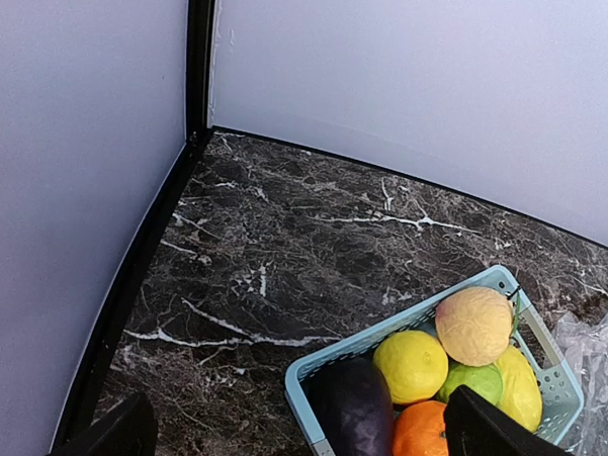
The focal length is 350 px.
Q: How far is point column 396, row 115 from where the picture was taken in meters?
A: 0.514 metres
Q: Which of point column 293, row 304 and the purple eggplant located at column 352, row 412 is at the front, depth-wise?
A: The purple eggplant located at column 352, row 412
Q: For this image, is point column 258, row 346 less than 0.2 metres away from the camera? Return a boolean.
A: False
